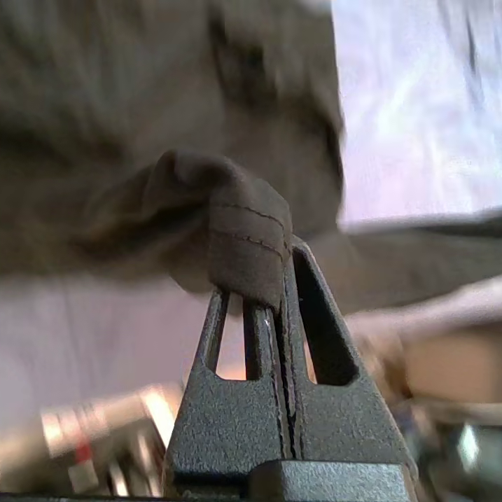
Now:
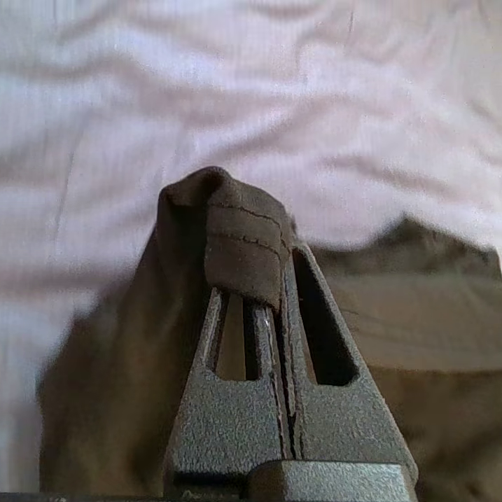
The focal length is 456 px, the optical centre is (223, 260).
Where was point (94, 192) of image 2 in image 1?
out of view
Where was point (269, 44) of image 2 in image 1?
out of view
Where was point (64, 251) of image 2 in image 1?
out of view
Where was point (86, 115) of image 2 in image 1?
out of view
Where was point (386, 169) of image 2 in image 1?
out of view
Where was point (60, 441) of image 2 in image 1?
out of view
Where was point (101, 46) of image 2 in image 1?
out of view
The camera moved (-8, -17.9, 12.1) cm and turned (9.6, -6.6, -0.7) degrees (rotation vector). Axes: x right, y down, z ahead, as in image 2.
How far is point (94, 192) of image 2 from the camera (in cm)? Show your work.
In image 1: out of view, so can't triangulate
Depth ≈ 28.6 cm
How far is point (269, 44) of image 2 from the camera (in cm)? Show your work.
In image 1: out of view, so can't triangulate
Depth ≈ 38.4 cm
